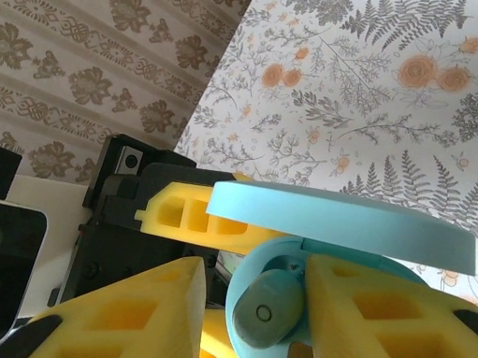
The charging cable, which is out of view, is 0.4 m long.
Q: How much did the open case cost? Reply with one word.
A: Unknown
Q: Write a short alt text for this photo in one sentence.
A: Yellow gripper fingers reach around a small teal item at an open light blue case on a flower-patterned surface.
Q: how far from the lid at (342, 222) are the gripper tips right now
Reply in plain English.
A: The gap between the jaw tips and the lid at (342, 222) is about 3.7 centimetres.
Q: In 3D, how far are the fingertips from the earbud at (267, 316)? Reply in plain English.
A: The gap between the jaw tips and the earbud at (267, 316) is about 1.1 centimetres.
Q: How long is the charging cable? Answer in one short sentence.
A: The charging cable is 0.4 m long.
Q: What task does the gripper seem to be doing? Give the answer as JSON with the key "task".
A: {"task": "picking up or placing a small rounded item at an open case"}
